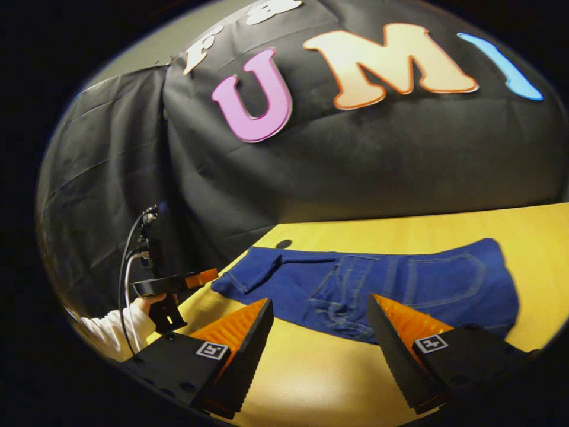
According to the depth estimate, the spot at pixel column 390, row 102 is 32.0 centimeters from the camera.
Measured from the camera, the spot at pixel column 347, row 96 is 36.7 centimeters away.
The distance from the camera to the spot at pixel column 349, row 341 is 19.1 centimeters.
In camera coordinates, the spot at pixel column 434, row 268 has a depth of 23.0 centimeters.
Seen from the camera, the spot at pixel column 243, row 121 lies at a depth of 54.8 centimeters.
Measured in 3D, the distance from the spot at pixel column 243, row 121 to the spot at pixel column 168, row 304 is 59.1 centimeters.
